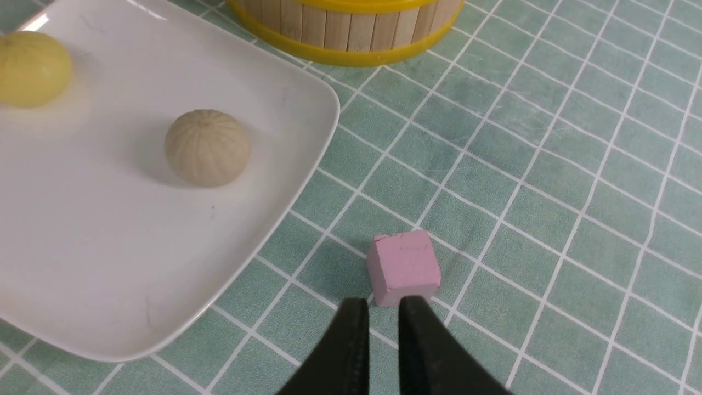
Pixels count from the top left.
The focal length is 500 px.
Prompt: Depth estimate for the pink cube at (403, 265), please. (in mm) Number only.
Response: 270

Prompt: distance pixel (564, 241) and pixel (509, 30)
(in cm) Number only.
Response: 19.6

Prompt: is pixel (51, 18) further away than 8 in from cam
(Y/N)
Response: Y

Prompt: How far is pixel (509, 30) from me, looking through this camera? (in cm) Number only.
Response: 42.2

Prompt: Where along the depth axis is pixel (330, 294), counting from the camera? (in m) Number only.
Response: 0.289

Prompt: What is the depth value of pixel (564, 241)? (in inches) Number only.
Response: 12.9

